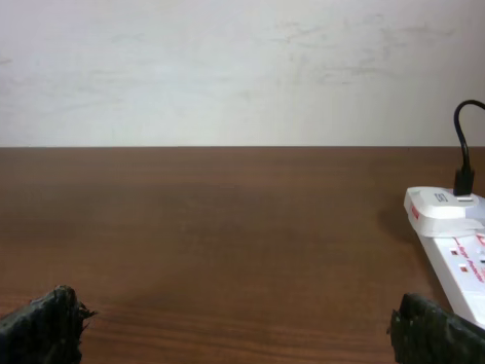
Along the gripper's axis, how far is the black plug ahead of the jaws? [mm] Roughly is fine. -> 233
For alignment with the black plug, what lateral step should the arm take? [mm] Roughly is fine. -> right: 223
